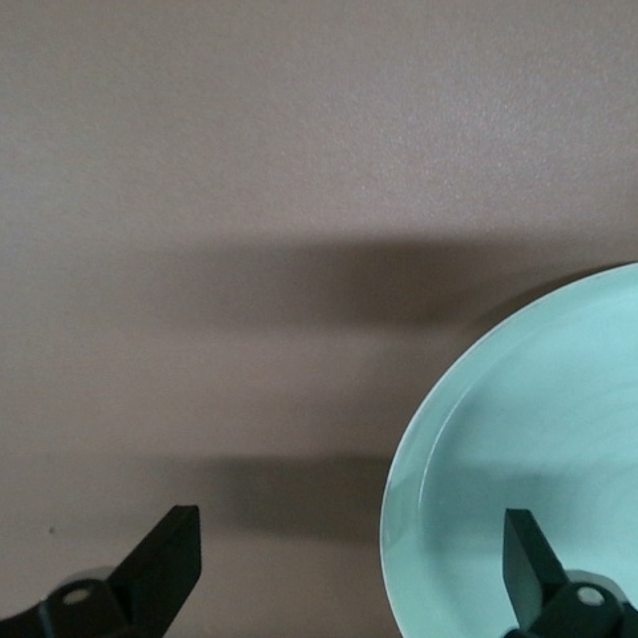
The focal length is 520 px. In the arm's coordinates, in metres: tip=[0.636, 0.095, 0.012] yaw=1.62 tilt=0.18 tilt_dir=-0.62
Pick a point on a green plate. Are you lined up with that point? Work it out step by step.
Green plate: pixel (630, 408)
Where the gripper would land: (365, 479)
Offset right in the image ≈ 0.090 m
Offset up in the image ≈ 0.032 m
Image right, in the arm's axes = (cos(yaw), sin(yaw)) = (cos(1.62), sin(1.62)) = (-0.049, 0.999)
Image up, in the arm's axes = (-sin(yaw), cos(yaw)) = (-0.999, -0.049)
Move = offset right × image right + offset up × image up = 0.090 × (-0.049, 0.999) + 0.032 × (-0.999, -0.049) = (-0.036, 0.088) m
New position = tip + move = (0.636, 0.095) + (-0.036, 0.088) = (0.600, 0.183) m
Length of the move = √((-0.036)² + 0.088²) = 0.095 m
Lined up (within 0.02 m)? 0.095 ≥ 0.02, so no
